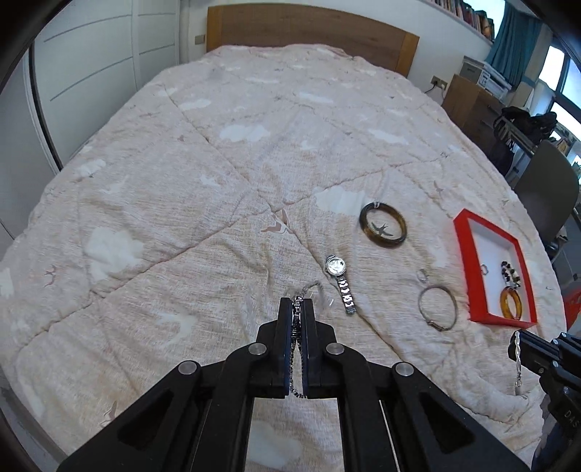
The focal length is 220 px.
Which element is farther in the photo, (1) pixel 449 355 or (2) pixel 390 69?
(2) pixel 390 69

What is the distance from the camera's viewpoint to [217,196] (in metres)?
0.288

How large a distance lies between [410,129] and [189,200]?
0.699 metres

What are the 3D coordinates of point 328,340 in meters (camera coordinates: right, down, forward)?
(0.013, 0.038, 0.086)

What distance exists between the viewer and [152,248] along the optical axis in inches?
9.14

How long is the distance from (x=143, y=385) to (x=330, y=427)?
19.1 cm

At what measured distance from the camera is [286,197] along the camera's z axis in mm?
310

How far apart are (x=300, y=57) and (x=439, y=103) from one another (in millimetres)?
1359

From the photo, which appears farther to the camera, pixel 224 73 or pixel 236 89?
pixel 224 73

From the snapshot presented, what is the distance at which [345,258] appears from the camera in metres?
0.267

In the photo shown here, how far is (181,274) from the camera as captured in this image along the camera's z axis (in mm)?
226

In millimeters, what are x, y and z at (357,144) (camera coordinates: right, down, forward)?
(135, -225, 439)

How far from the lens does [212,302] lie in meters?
0.217

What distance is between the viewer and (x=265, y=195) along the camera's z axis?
0.306 metres

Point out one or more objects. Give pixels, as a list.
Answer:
- silver chain necklace (295, 390)

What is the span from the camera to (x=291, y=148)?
1.256 ft

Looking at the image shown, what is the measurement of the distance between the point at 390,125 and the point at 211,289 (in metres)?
0.657

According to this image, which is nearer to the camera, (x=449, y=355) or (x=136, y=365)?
(x=136, y=365)
